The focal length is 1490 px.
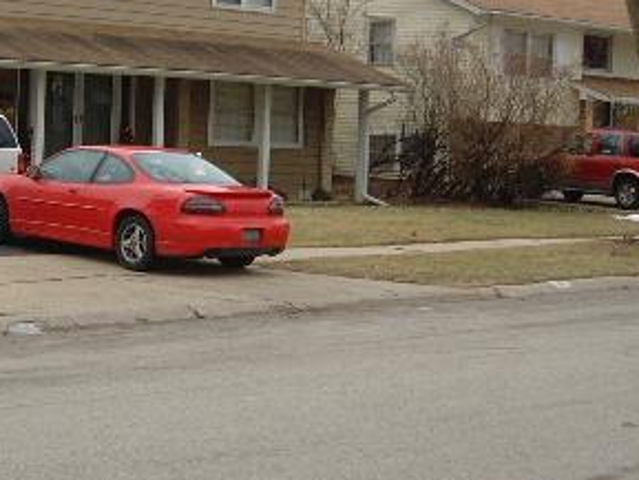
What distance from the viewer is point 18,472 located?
790 cm

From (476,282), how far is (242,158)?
1433 cm

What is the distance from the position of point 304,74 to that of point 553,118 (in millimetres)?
6295

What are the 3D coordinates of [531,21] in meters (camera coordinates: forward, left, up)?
(41.26, -5.79, 5.99)

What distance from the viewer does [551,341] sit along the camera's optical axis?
13.9m

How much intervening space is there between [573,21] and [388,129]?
22.4ft

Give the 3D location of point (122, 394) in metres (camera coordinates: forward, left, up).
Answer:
(10.37, 1.38, -1.09)

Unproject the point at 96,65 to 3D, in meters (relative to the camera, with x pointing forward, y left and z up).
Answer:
(26.73, 4.04, 3.17)

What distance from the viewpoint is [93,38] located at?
28.5 m

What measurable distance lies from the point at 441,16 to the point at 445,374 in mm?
30099

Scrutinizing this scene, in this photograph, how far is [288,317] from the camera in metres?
15.2

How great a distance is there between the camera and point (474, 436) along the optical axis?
936 centimetres

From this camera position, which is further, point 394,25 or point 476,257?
point 394,25

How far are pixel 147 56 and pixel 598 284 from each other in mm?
11671

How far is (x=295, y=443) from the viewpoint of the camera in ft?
29.3

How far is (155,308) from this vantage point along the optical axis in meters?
14.8

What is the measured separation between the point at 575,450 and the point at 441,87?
2415 centimetres

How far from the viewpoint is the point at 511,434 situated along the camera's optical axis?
31.1ft

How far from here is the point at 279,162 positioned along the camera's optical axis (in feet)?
107

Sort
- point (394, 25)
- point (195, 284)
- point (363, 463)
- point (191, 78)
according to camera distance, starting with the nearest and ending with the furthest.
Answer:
point (363, 463) → point (195, 284) → point (191, 78) → point (394, 25)

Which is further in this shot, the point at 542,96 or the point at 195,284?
the point at 542,96

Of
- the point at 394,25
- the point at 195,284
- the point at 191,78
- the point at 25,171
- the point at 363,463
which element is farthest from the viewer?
the point at 394,25
